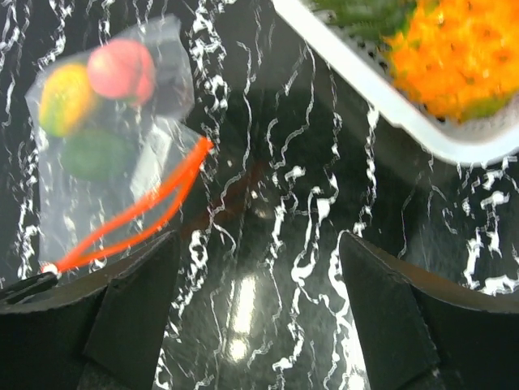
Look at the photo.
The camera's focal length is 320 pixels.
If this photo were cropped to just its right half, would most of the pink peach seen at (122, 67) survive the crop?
no

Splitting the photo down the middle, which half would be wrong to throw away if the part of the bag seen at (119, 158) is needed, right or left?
left

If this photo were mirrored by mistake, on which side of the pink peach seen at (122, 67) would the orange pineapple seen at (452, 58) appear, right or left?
left

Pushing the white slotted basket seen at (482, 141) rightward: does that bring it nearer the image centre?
no

